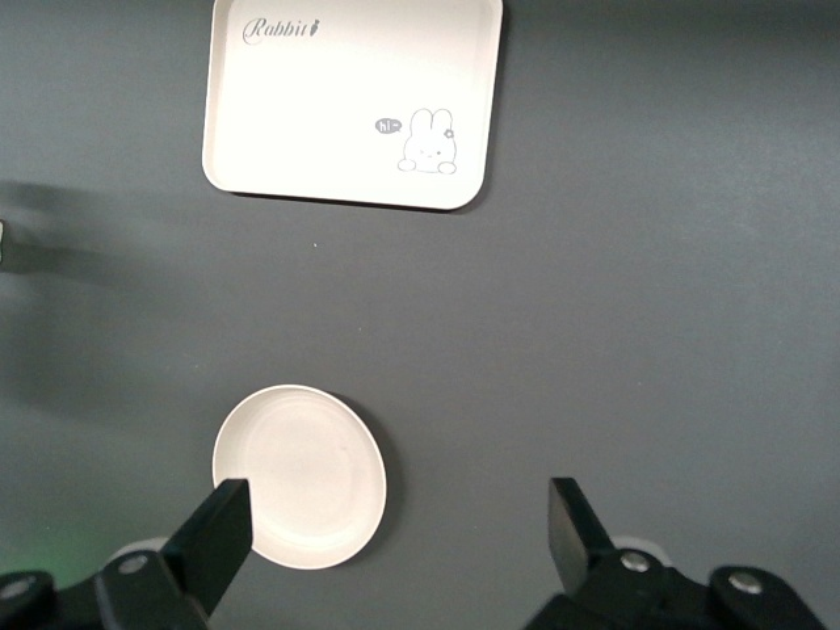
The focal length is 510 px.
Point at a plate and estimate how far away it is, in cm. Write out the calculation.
Position in the image: (305, 452)
Edges: (254, 393), (350, 557)
Size in the image = sqrt((350 - 254)^2 + (557 - 393)^2) = 190 px
Physical size ≈ 19.9 cm
Distance from the camera = focal length * physical size / size in the image = 510 * 19.9 / 190 = 53.4 cm
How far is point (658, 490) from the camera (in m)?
0.48
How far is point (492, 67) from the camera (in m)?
0.48
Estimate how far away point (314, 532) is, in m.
0.55
